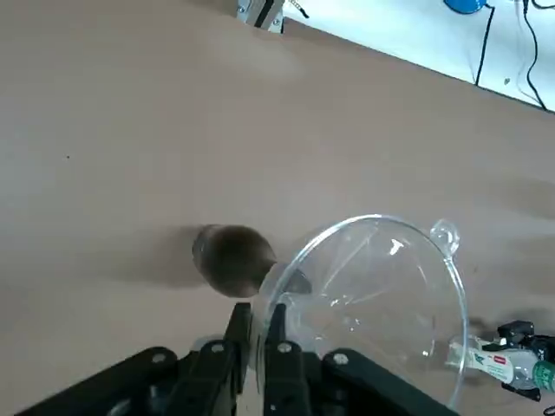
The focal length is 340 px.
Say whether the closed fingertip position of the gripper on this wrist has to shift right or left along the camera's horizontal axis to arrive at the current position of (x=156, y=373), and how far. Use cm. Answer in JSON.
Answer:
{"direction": "left", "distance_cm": 2.8}

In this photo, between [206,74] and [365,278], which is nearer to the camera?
[365,278]

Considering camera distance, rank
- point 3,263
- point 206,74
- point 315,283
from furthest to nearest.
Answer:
point 206,74
point 3,263
point 315,283

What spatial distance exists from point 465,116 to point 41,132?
0.75 meters

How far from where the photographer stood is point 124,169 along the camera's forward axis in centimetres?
47.3

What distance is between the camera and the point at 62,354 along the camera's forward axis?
1.445ft

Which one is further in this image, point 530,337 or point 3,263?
point 530,337

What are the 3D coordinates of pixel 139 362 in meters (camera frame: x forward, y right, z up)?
(0.101, -0.042, -0.045)

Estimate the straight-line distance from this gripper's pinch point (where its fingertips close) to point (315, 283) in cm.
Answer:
4.4

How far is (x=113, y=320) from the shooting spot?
462 mm

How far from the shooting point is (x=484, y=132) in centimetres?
70.6

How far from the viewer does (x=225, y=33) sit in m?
0.53

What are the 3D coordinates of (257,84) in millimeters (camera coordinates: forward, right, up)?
(543, -34, 208)

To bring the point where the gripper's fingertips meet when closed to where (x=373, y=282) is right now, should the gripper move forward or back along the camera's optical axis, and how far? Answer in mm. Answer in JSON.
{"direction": "forward", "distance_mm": 38}

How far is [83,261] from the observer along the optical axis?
1.485ft

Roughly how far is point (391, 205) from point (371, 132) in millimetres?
140

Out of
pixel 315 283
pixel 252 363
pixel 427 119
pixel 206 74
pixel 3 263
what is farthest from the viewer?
pixel 427 119

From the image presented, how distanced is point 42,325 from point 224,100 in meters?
0.40

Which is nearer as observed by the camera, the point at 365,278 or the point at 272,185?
the point at 365,278

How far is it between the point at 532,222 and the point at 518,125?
21.9cm

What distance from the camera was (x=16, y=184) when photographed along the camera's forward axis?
0.43 m

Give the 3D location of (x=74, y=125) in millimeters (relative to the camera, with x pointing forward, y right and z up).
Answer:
(454, -279, 119)

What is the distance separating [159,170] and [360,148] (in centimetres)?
34.4

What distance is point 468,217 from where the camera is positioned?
0.68 m

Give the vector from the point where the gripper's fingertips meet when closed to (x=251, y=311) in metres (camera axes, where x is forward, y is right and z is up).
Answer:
(-0.009, -0.004, 0.007)

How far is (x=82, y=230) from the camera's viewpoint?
45.4 cm

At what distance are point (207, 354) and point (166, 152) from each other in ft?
1.42
